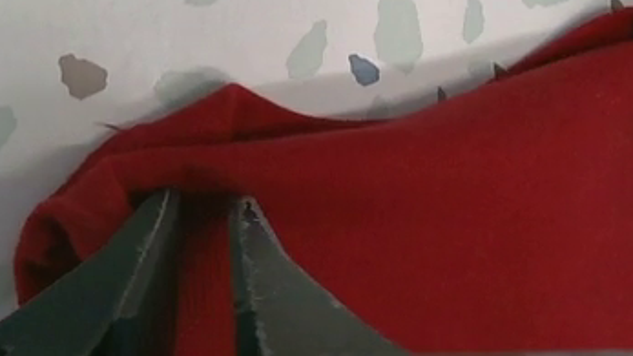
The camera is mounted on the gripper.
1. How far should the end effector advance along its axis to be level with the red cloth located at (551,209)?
0.031m.
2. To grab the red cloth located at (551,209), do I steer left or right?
Right.
